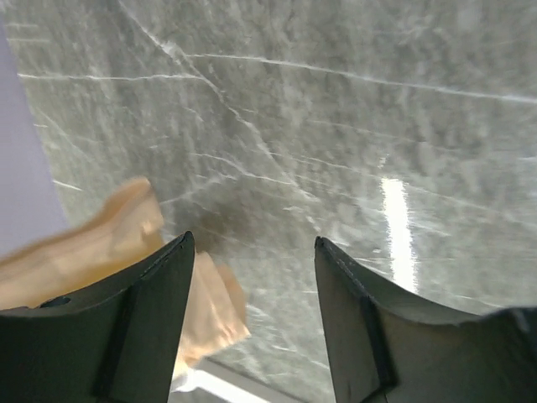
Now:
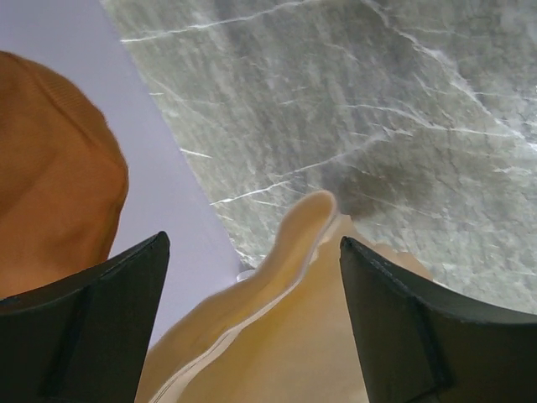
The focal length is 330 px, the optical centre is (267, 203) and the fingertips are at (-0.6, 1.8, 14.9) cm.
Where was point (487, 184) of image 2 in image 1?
[280, 219]
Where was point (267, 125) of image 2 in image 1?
[135, 164]
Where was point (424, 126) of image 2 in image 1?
[243, 173]
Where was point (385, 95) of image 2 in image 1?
[220, 148]
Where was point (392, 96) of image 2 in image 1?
[224, 149]
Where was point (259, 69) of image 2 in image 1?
[135, 118]
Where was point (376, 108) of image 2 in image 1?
[214, 158]
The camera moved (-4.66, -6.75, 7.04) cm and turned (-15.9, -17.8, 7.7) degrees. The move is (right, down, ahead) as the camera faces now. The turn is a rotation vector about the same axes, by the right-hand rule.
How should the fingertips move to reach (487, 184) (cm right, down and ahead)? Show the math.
Match in image 1: (280, 219)
Lens distortion: small
With the camera's turn undone = (280, 219) rotated by (15.9, 17.8, -7.7) degrees = (385, 114)
Shift in x = 385 - 487 = -102 px
Pixels from centre = 385 - 267 = 118 px
Depth = (focal length * move right - pixels from centre * move ahead) / shift = (330 * (-4.66) - 118 * 7.04) / (-102) = (-1537.8 - 830.72) / (-102) = -2368.52 / (-102) = 23.2 cm
Right of the camera ~ 15.7 cm
Down from the camera ~ -1.4 cm
Offset = (right, down, depth) - fingertips = (15.7, -1.4, 23.2) - (-0.6, 1.8, 14.9) = (16.3, -3.2, 8.3) cm
Is that point where the fingertips would close? no
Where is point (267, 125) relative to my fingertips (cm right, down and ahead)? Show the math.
Match in image 1: (135, 164)
Lens distortion: small
With the camera's turn undone = (135, 164) rotated by (15.9, 17.8, -7.7) degrees = (229, 83)
Shift in y = 83 - 125 = -42 px
Pixels from centre = 83 - 203 = -120 px
Depth = (focal length * move down - pixels from centre * move ahead) / shift = (330 * (-6.75) - (-120) * 7.04) / (-42) = (-2227.5 - (-844.8)) / (-42) = -1382.7 / (-42) = 32.9 cm
Right of the camera = (x - centre x) * depth / focal length = (267 - 267) * 32.9 / 330 = 0.0 cm
Down from the camera = (y - centre y) * depth / focal length = (125 - 203) * 32.9 / 330 = -7.8 cm
Offset = (right, down, depth) - fingertips = (0.0, -7.8, 32.9) - (-0.6, 1.8, 14.9) = (0.6, -9.6, 18.0) cm
Is that point where the fingertips would close? no
